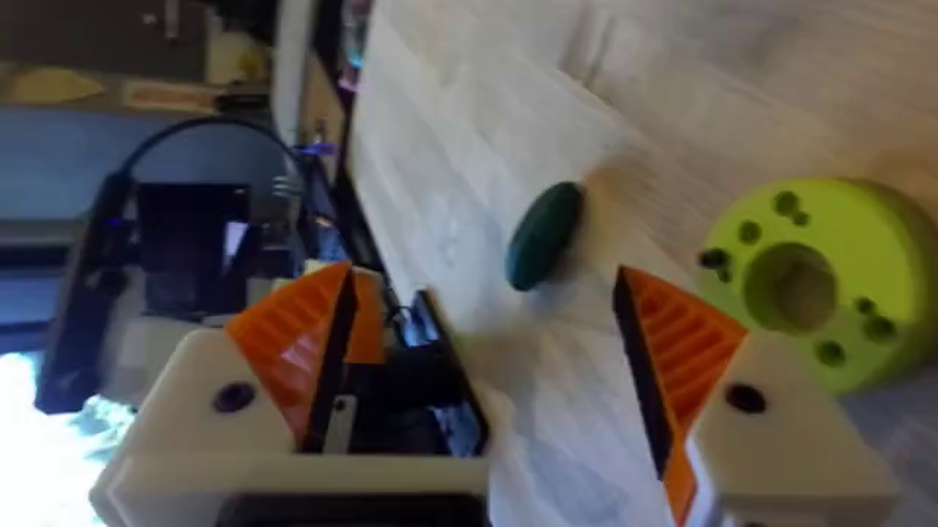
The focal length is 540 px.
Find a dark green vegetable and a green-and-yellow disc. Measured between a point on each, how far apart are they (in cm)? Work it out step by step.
Dark green vegetable: at (545, 236), depth ≈ 35.4 cm
Green-and-yellow disc: at (799, 278), depth ≈ 22.0 cm
Difference in the image plane ≈ 9.0 cm
Depth difference = 35.4 − 22.0 = 13.4 cm
Distance = √(difference in the image plane² + depth difference²) = √(9.0² + 13.4²) = 16.1 cm
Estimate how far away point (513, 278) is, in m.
0.380
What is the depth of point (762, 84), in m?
0.238
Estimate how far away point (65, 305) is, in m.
0.334
